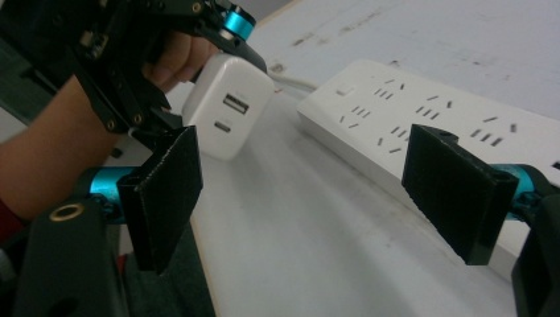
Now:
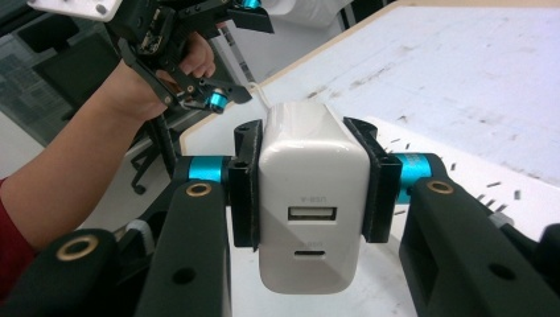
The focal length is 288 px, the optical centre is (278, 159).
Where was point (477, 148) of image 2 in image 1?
[470, 89]
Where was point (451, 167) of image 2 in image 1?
[447, 104]
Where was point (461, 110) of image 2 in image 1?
[454, 53]
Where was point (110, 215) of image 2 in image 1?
hidden
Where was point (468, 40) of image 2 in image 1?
out of view
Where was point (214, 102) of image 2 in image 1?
moved
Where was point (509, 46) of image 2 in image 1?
out of view
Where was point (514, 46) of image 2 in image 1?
out of view
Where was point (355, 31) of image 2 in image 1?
out of view
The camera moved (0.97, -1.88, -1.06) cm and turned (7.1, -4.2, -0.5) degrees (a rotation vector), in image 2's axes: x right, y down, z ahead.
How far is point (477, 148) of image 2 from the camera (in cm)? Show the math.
In image 1: (470, 89)
Lens distortion: small
Corrected for the turn = (470, 89) rotated by (-7.1, 4.2, 0.5) degrees = (498, 125)
Parallax in y = 125 - 148 = -23 px
Pixels from centre = 125 - 159 = -34 px
Depth = (focal length · move down - pixels from centre · move ahead) / parallax = (288 · (-1.88) - (-34) · (-1.06)) / (-23) = (-541.44 - 36.04) / (-23) = -577.48 / (-23) = 25.1 cm
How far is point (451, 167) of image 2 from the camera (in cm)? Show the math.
In image 1: (447, 104)
Lens distortion: small
Corrected for the turn = (447, 104) rotated by (-7.1, 4.2, 0.5) degrees = (474, 140)
Parallax in y = 140 - 167 = -27 px
Pixels from centre = 140 - 159 = -19 px
Depth = (focal length · move down - pixels from centre · move ahead) / parallax = (288 · (-1.88) - (-19) · (-1.06)) / (-27) = (-541.44 - 20.14) / (-27) = -561.58 / (-27) = 20.8 cm
